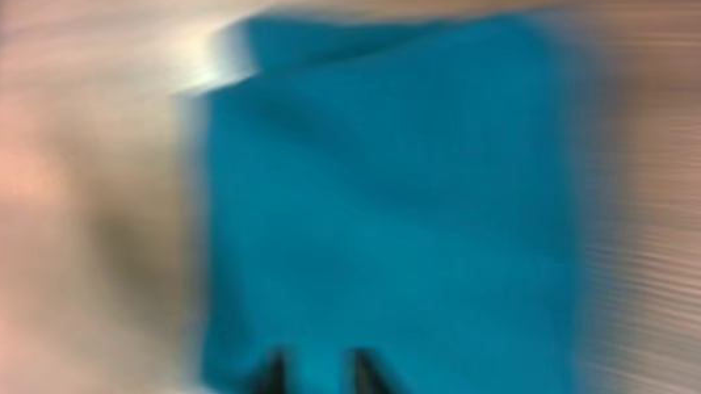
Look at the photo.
### Say the depth of the point at (122, 251). Give it in inches. Roughly is fine.
13 inches

### which one closer to camera, the point at (163, 193) or the point at (654, 50)?
the point at (654, 50)

### What distance separates the point at (122, 251) from the point at (95, 175)? Give it in inches. Roughly is fine.
3 inches

### Work out how far the point at (95, 175) is from the camera's viewpoint. Give it in inches. Roughly is fine.
13 inches

